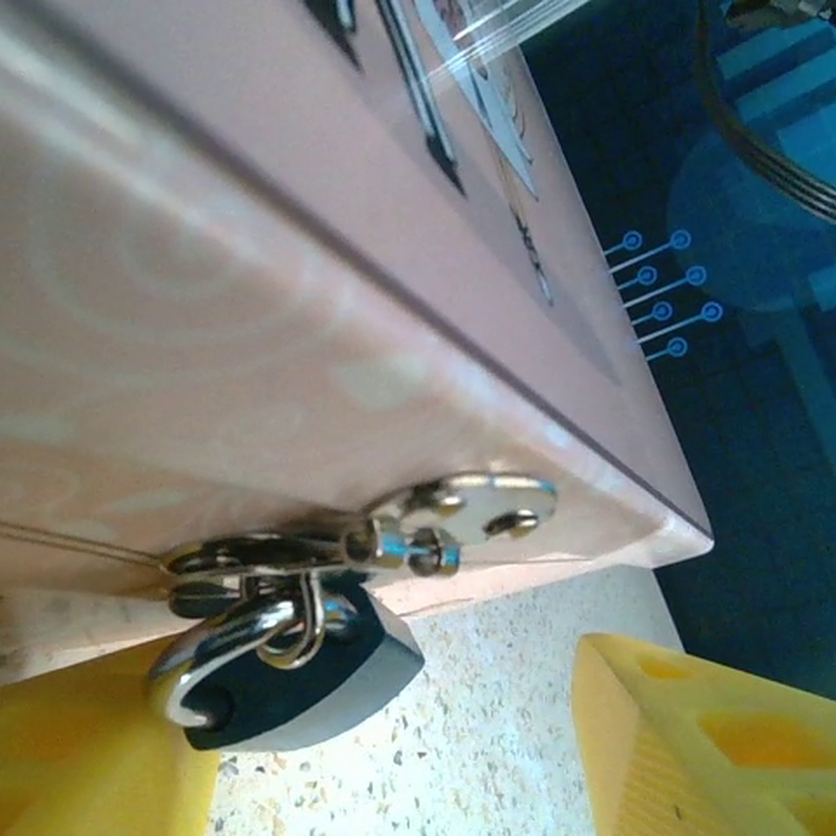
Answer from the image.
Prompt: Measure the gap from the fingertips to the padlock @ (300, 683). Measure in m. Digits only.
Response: 0.025

